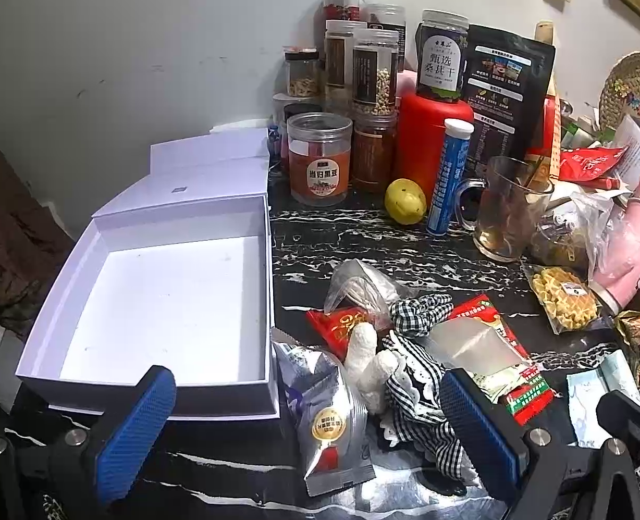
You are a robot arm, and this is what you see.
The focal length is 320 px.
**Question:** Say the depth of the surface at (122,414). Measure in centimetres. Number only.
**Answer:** 7.1

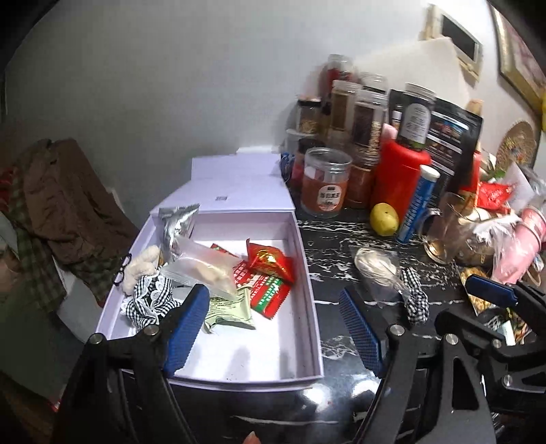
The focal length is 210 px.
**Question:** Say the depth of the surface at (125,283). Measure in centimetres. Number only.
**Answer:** 18.8

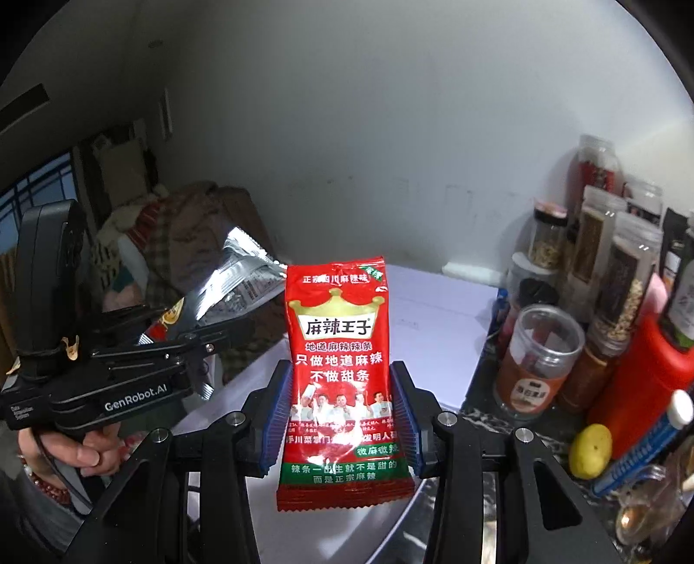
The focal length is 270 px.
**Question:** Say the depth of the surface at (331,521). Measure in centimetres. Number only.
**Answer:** 17.8

